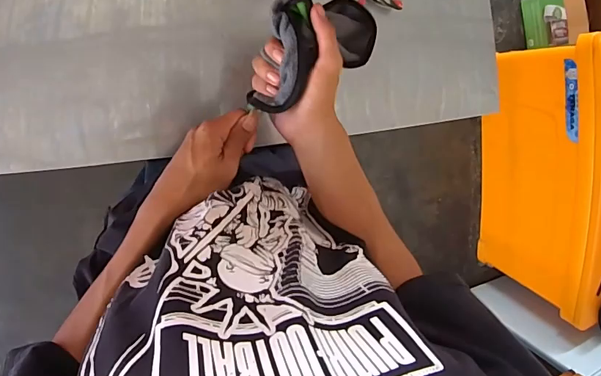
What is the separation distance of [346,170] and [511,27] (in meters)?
1.636

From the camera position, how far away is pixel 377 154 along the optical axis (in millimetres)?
1558

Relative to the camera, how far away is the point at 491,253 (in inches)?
69.10

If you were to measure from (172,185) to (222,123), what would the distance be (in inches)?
3.12

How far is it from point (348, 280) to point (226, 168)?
0.159m

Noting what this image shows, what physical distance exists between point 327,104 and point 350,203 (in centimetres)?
9.7

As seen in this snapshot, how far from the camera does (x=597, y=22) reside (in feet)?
4.492

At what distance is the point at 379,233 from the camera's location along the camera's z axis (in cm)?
43.5

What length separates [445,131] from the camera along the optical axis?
161.8cm

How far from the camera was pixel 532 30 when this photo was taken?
5.333 ft

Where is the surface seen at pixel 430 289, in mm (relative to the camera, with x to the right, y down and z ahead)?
(125, 100, 414)

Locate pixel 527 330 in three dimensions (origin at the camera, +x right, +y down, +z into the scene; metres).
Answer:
(0.800, 0.528, 1.389)

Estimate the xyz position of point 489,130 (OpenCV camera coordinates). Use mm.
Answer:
(749, -198, 1654)

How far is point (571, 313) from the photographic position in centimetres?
124.0

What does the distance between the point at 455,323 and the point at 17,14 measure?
2.378 ft

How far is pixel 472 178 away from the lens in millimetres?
1735

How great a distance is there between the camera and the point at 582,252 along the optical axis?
3.957 feet
